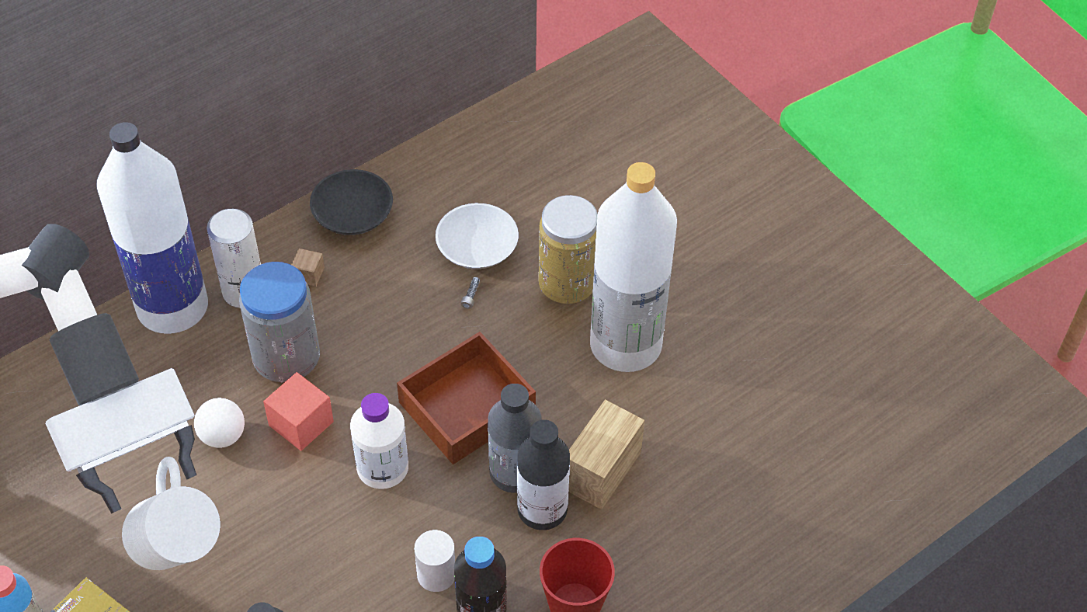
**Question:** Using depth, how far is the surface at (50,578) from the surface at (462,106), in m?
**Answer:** 1.17 meters

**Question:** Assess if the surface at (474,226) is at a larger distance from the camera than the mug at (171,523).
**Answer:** yep

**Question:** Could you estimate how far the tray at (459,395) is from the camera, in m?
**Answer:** 1.96 meters

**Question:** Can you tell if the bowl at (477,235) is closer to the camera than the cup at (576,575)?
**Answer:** nope

